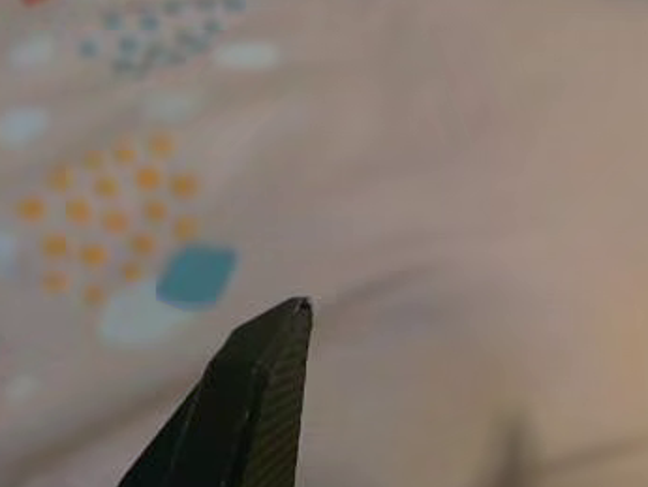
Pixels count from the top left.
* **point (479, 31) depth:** 0.288 m
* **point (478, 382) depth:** 0.191 m
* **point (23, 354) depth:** 0.243 m
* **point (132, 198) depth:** 0.249 m
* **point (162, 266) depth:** 0.236 m
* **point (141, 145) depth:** 0.260 m
